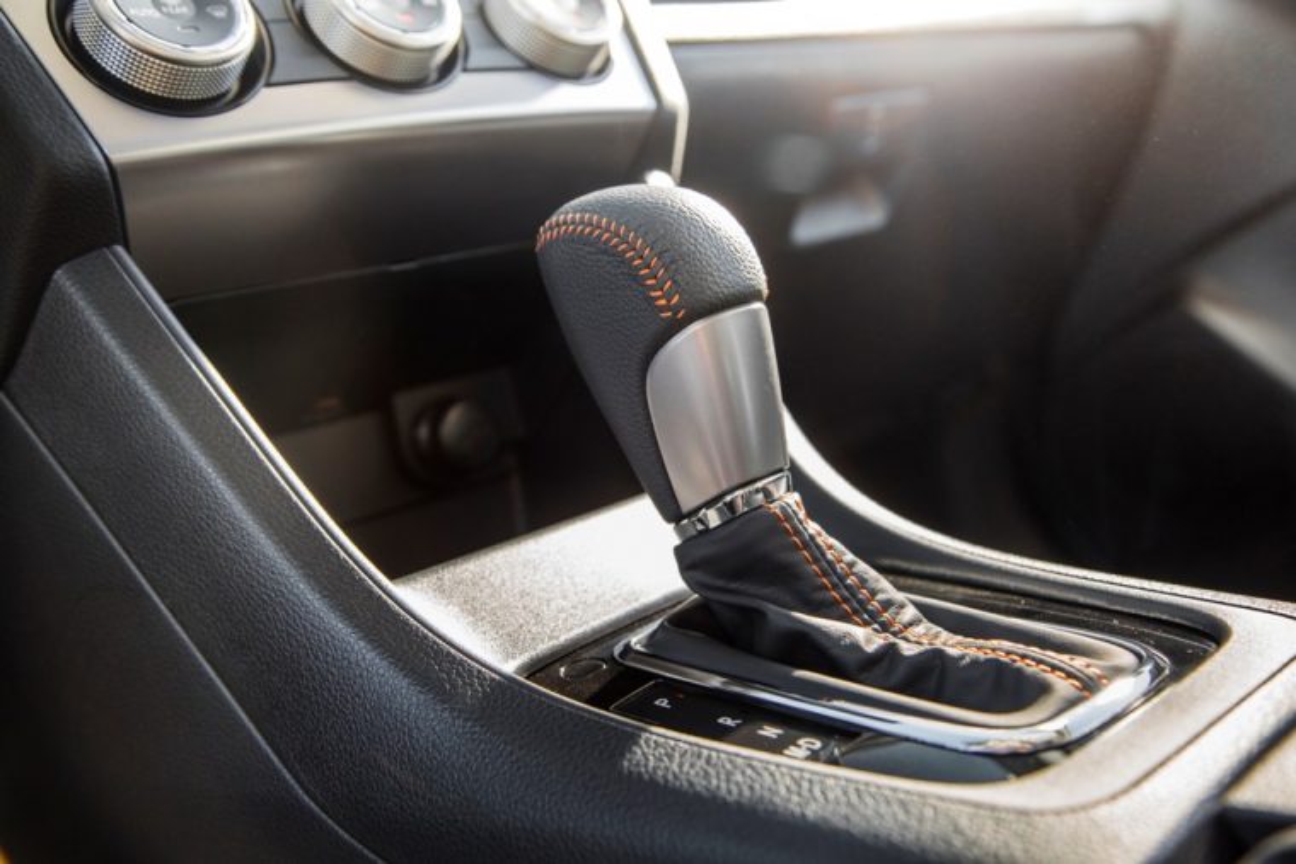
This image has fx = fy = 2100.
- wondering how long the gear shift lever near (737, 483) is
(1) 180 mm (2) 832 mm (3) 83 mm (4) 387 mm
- (1) 180 mm
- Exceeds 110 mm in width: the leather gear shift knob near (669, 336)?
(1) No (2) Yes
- (1) No
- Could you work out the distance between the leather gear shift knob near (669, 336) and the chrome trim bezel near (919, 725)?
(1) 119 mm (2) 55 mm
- (1) 119 mm
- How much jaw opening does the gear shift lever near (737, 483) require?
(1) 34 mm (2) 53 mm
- (2) 53 mm
